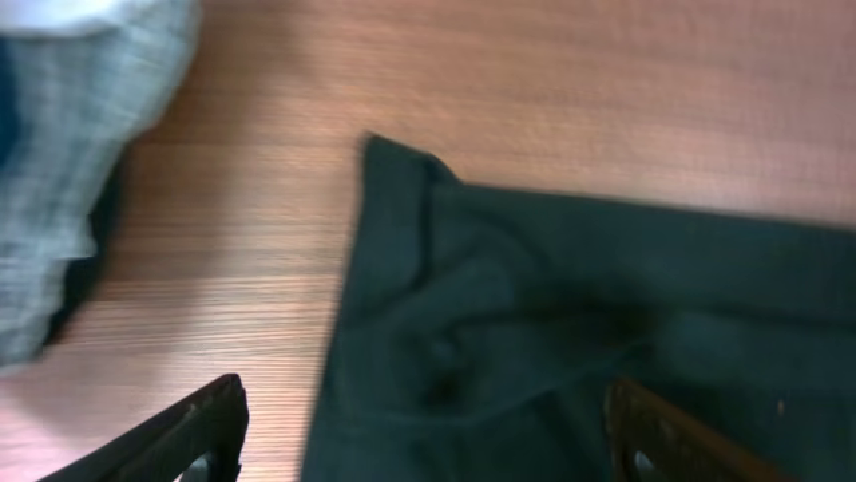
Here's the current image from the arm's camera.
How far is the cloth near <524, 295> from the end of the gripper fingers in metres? 0.160 meters
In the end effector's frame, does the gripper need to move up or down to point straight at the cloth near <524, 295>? down
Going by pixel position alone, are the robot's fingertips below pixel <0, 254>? yes
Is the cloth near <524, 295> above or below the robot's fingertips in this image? above
